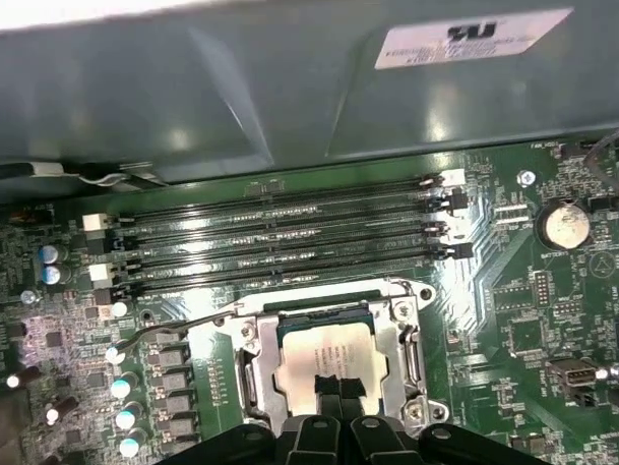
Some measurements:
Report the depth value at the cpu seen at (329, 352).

6.9 inches

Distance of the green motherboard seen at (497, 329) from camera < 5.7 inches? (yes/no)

No

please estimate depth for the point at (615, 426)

7.4 inches

